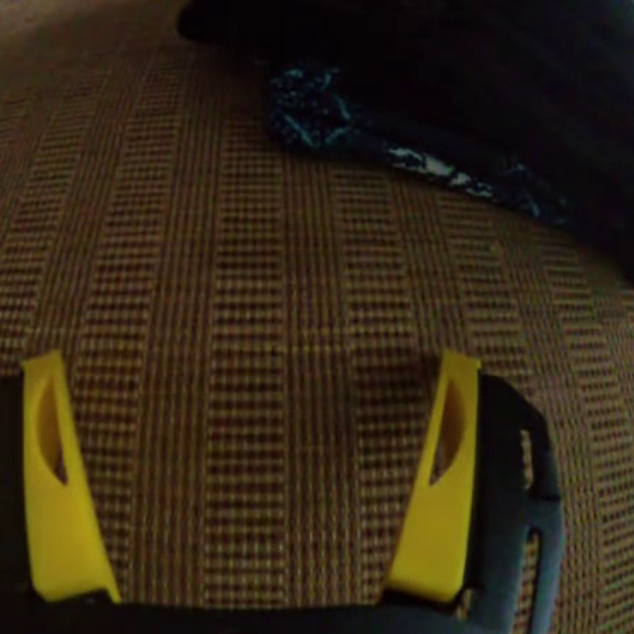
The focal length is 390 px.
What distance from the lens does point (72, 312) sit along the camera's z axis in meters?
0.199

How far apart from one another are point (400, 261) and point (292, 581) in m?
0.184

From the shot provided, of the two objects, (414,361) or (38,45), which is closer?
(414,361)

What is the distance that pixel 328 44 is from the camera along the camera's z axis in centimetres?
23.3

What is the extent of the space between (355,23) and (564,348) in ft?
0.781

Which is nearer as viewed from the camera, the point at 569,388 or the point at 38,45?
the point at 569,388

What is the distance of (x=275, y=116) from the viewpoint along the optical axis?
249 millimetres

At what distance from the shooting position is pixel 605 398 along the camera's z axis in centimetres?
22.0

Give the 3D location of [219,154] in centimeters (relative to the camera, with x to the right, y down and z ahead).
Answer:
(-6.5, -11.3, 25.9)

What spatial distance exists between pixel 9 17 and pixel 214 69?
397 mm

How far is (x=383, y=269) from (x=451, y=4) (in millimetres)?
172

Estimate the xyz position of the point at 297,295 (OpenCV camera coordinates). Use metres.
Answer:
(-0.010, -0.012, 0.221)

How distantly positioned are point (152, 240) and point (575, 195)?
0.290 m

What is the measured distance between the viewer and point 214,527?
0.544ft

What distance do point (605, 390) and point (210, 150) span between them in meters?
0.307

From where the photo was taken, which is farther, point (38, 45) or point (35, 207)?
point (38, 45)

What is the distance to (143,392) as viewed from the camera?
18.7 centimetres

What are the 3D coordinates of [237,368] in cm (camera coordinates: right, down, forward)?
(-4.0, 2.6, 19.9)

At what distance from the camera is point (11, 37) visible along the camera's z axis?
1.079 ft

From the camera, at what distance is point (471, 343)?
223 mm

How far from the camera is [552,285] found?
250mm
